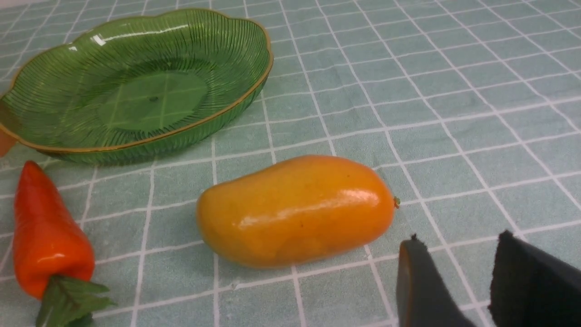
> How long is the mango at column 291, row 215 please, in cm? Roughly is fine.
It's 11 centimetres long.
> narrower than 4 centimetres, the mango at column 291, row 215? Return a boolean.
false
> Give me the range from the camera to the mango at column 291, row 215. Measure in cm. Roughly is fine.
About 23 centimetres from the camera.
